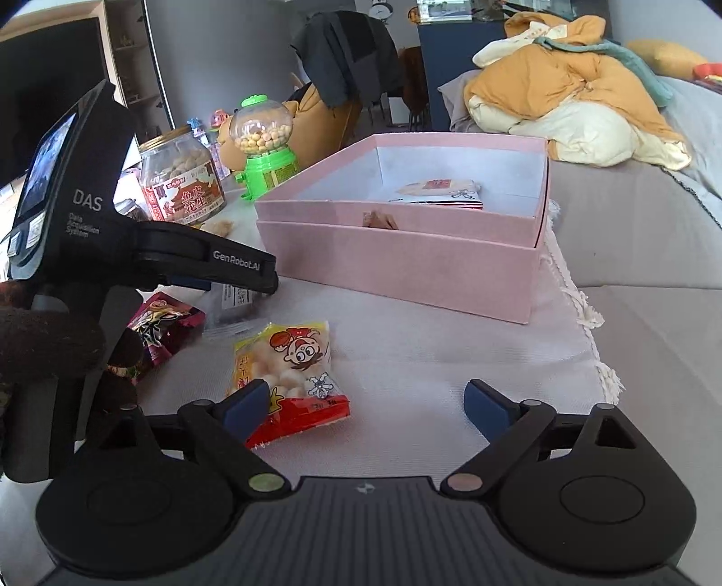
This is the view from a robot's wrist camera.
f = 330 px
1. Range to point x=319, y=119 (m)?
1.392 m.
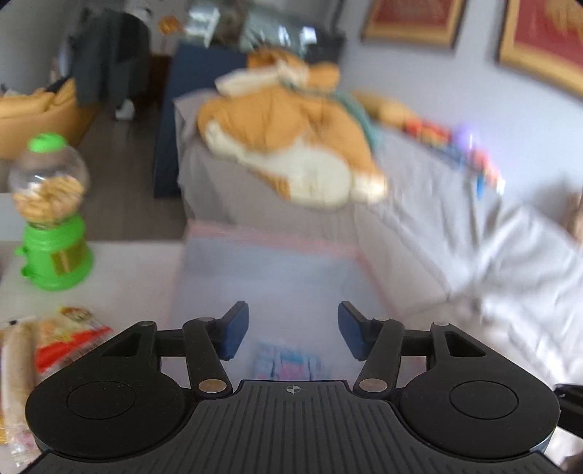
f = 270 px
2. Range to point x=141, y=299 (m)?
0.233 m.
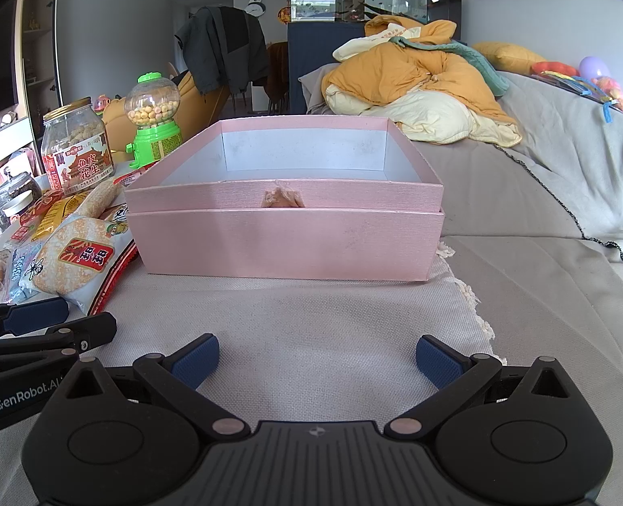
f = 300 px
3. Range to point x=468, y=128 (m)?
0.711 m.
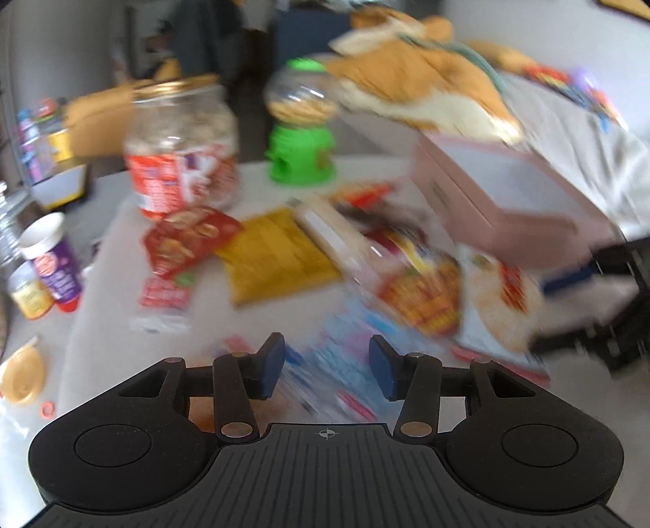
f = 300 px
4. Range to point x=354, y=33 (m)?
1.000 m.
